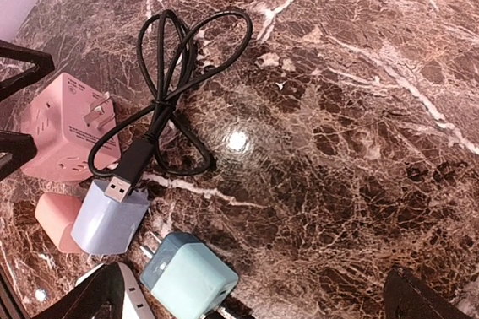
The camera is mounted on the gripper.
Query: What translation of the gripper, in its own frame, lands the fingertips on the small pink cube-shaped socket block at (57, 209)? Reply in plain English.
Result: In gripper coordinates, the offset from the fingertips to the small pink cube-shaped socket block at (57, 209) is 5.7 inches to the left, 1.0 inches down and 2.6 inches forward.
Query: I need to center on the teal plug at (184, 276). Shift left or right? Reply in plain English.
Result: Horizontally, the teal plug at (184, 276) is offset from the gripper to the left.
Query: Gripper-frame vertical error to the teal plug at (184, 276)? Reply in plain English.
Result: The TCP, moving up or down in the tool frame to center on the teal plug at (184, 276), needs to go 1.5 inches down.
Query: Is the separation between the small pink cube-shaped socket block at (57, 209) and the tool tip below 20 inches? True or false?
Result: True
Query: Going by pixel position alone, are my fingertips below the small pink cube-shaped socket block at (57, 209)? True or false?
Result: True.
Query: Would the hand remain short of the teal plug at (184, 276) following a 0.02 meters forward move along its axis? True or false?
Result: True
